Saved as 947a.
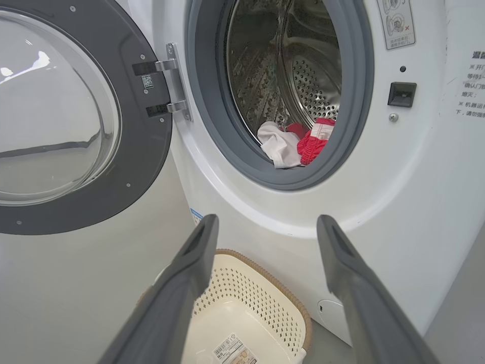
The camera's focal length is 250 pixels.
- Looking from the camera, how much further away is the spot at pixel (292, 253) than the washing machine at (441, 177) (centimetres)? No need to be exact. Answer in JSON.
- {"estimate_cm": 22}
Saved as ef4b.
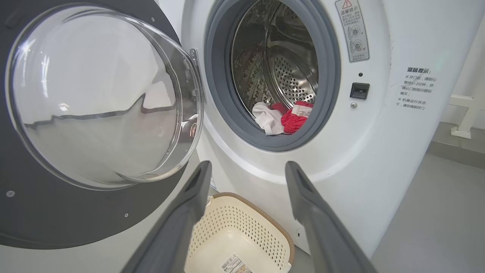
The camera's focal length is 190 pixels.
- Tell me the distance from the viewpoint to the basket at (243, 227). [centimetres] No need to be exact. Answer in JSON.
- {"estimate_cm": 59}
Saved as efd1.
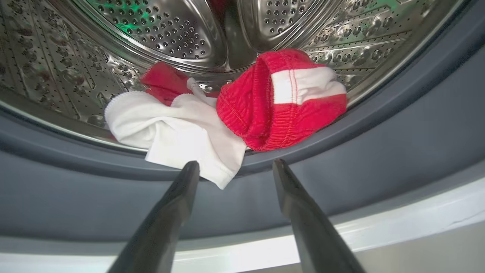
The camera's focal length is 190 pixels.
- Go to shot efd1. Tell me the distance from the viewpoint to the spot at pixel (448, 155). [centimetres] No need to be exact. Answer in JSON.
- {"estimate_cm": 10}
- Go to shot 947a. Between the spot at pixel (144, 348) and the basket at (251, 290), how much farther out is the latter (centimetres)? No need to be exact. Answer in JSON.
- {"estimate_cm": 47}
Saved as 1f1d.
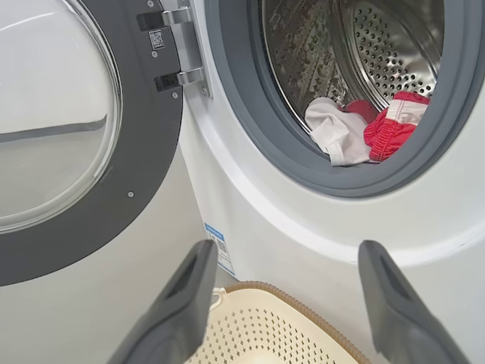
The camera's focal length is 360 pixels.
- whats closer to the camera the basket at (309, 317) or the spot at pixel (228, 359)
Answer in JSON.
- {"estimate": "basket at (309, 317)"}
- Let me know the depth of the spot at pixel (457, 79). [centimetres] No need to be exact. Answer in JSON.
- {"estimate_cm": 26}
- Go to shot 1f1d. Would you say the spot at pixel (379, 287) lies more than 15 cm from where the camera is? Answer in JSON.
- {"estimate": false}
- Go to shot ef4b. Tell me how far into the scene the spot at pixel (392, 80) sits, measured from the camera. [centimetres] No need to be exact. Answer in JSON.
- {"estimate_cm": 22}
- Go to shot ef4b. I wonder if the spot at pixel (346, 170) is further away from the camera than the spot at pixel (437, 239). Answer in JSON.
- {"estimate": false}
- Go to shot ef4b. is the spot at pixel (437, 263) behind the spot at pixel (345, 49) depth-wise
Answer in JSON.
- {"estimate": true}
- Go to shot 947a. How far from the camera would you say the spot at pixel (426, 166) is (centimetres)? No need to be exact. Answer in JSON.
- {"estimate_cm": 22}
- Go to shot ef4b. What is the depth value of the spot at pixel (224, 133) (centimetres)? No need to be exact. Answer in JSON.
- {"estimate_cm": 56}
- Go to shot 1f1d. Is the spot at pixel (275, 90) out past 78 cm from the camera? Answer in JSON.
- {"estimate": false}
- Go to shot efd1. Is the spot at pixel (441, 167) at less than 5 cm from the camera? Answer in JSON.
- {"estimate": false}
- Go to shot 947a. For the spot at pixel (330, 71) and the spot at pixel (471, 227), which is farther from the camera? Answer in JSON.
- {"estimate": "spot at pixel (330, 71)"}
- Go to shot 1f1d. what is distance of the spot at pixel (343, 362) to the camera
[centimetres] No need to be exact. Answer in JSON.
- {"estimate_cm": 42}
